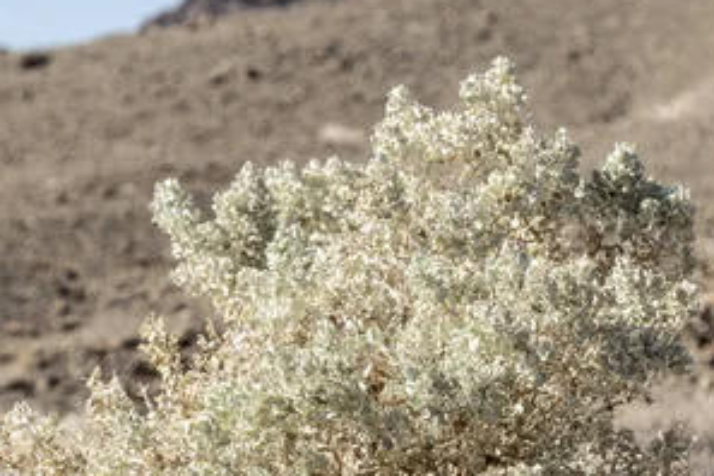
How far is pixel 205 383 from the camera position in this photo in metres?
6.83

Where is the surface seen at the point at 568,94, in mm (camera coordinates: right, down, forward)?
(4254, -2874, 37248)

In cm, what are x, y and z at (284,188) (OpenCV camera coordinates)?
(-28, -19, 736)

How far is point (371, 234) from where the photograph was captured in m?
6.89

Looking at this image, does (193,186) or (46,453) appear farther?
(193,186)

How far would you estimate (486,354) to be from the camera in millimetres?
6004

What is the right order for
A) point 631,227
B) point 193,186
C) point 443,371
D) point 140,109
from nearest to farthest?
point 443,371 → point 631,227 → point 193,186 → point 140,109

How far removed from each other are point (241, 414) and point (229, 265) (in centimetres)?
141

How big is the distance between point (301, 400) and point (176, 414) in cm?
85

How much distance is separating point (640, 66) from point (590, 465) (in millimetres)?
33482

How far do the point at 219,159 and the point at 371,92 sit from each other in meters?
5.65

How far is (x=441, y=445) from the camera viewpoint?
642 centimetres

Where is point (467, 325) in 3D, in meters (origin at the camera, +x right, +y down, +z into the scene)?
(0.36, 0.29, 6.01)

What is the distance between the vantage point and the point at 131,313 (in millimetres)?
23221

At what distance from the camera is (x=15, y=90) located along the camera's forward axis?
40639 mm

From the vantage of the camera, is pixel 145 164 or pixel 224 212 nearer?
pixel 224 212

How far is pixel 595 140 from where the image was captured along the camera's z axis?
97.6ft

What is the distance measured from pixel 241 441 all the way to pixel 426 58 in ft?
111

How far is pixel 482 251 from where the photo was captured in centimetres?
670

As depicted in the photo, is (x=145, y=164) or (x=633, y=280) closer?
(x=633, y=280)

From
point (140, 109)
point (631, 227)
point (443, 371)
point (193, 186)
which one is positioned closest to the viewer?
point (443, 371)

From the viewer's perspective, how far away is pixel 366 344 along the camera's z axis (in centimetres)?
640

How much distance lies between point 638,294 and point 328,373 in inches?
44.0
